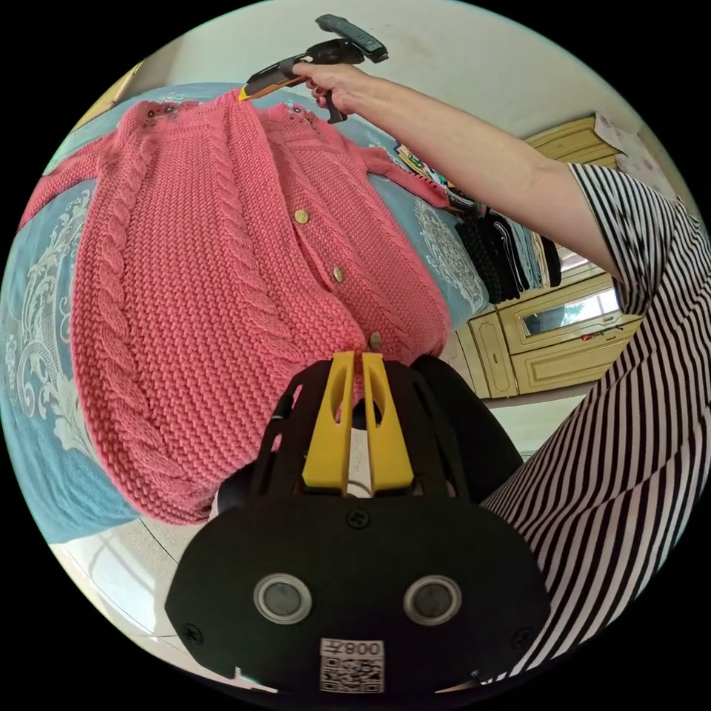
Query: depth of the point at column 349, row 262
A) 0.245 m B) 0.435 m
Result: A) 0.245 m
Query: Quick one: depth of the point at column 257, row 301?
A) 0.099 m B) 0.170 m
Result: B) 0.170 m
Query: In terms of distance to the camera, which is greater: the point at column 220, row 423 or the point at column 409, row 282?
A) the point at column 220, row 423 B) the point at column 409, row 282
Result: B) the point at column 409, row 282
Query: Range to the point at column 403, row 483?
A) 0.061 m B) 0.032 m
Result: A) 0.061 m
